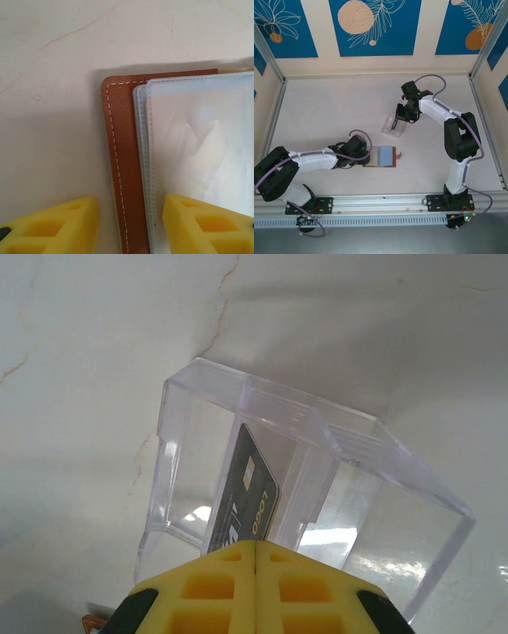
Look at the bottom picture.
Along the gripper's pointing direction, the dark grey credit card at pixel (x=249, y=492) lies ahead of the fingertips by 0.03 metres.
